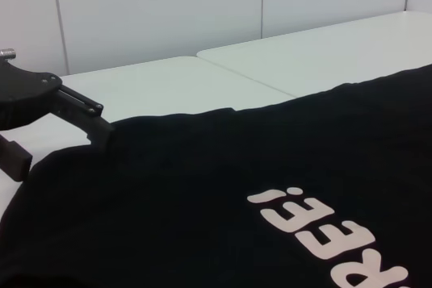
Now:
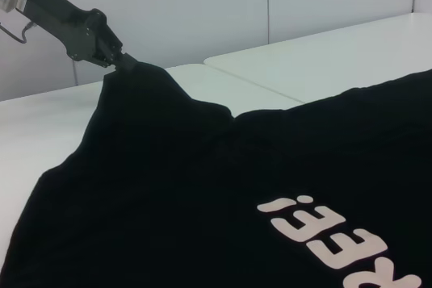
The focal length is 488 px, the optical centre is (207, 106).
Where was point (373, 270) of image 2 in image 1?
[360, 261]
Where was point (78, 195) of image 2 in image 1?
[68, 183]
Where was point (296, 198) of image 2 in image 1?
[286, 190]
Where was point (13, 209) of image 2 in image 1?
[2, 195]
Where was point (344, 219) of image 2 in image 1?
[333, 211]
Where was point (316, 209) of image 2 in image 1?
[305, 201]
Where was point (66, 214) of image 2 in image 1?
[56, 201]
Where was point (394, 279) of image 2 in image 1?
[381, 270]
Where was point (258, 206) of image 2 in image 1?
[248, 197]
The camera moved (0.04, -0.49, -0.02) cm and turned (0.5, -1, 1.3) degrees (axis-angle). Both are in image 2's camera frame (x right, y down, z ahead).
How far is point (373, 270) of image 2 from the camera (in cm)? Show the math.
Match in image 1: (360, 261)
Lens distortion: small
With the camera's turn undone = (360, 261) rotated by (-0.5, 1, -1.3) degrees = (373, 263)
Disparity in y = 263 - 270 = -7 px, too small to triangulate
Depth by eye: about 34.2 cm
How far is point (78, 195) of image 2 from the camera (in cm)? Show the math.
Match in image 1: (68, 183)
Lens distortion: small
With the camera's turn undone = (68, 183) rotated by (-0.5, 1, -1.3) degrees = (79, 190)
Disparity in y = 190 - 195 = -5 px, too small to triangulate
Depth by eye: about 45.6 cm
